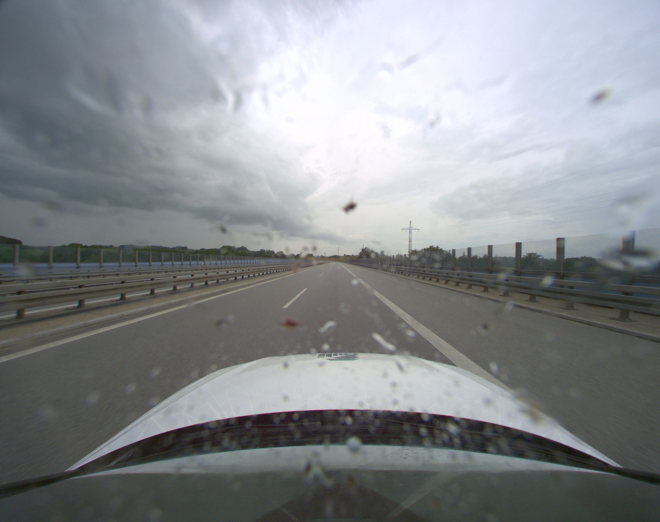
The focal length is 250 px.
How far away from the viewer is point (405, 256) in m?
28.6

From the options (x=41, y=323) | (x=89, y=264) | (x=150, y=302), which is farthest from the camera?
(x=89, y=264)

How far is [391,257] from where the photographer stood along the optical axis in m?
36.6

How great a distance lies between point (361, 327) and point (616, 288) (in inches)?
245

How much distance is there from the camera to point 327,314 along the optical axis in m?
7.02

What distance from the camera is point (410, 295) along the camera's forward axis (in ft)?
35.4

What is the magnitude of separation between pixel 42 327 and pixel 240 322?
4081 millimetres

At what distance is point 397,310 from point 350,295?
3.75 metres

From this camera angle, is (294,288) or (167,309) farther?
(294,288)

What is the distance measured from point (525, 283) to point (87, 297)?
13.5 m

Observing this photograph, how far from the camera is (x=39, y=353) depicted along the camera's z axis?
167 inches

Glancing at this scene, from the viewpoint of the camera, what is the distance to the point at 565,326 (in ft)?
18.2

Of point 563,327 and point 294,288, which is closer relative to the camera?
point 563,327

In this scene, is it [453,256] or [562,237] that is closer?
[562,237]

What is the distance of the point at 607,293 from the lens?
5.87m

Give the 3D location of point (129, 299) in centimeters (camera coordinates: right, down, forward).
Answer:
(-728, 139, 876)

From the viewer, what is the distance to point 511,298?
894 centimetres

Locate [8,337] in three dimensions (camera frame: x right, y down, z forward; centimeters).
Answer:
(-631, 148, 478)

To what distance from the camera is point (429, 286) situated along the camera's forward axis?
46.1 feet

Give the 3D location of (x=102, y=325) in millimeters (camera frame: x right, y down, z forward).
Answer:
(-5714, 1605, 6090)

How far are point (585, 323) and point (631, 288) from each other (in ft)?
4.03

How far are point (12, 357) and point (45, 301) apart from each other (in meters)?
2.48

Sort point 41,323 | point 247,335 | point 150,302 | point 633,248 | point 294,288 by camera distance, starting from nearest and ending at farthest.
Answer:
point 247,335, point 41,323, point 633,248, point 150,302, point 294,288
